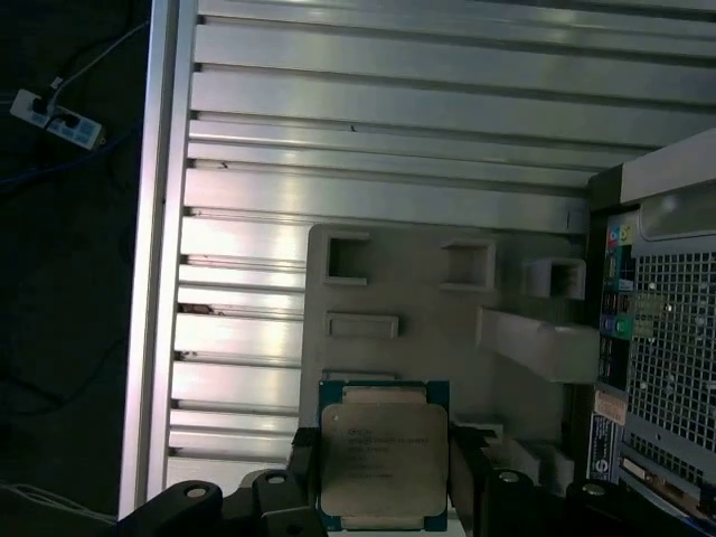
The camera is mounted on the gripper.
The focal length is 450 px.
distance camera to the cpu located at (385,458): 0.147 meters.
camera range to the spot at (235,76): 0.362 meters.
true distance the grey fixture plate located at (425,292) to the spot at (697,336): 0.178 meters.
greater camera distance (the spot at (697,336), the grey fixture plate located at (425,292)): The grey fixture plate located at (425,292).
